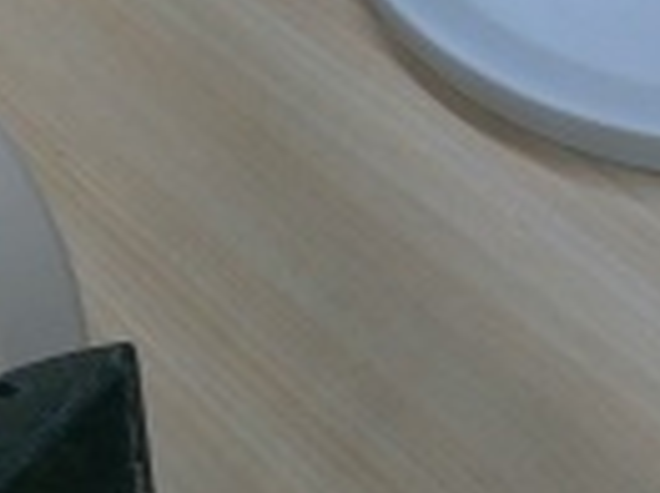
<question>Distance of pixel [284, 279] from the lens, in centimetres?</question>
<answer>From the lens, pixel [284, 279] is about 22.6 centimetres away.</answer>
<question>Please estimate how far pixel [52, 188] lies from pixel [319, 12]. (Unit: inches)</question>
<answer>The vector from pixel [52, 188] to pixel [319, 12] has a length of 2.7 inches.</answer>
